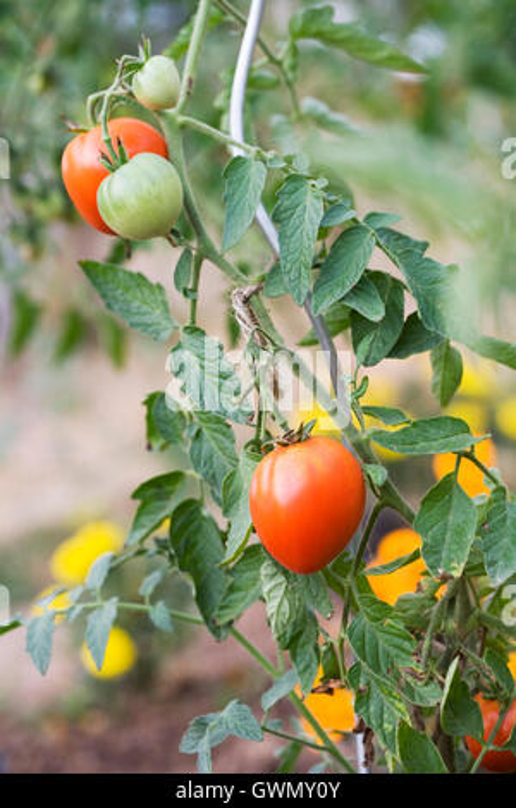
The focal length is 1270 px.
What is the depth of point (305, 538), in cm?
67.6
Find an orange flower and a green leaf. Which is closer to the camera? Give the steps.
Orange flower: pixel (466, 468), depth ~ 91.1 cm
Green leaf: pixel (200, 557), depth ~ 78.4 cm
Comparison: 78.4 < 91.1
Answer: green leaf
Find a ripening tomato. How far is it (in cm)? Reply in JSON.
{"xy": [307, 502], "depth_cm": 67.4}
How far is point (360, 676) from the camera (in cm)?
71.5
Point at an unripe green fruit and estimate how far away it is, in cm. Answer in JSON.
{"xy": [141, 198], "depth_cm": 67.5}
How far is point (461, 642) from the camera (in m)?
0.766
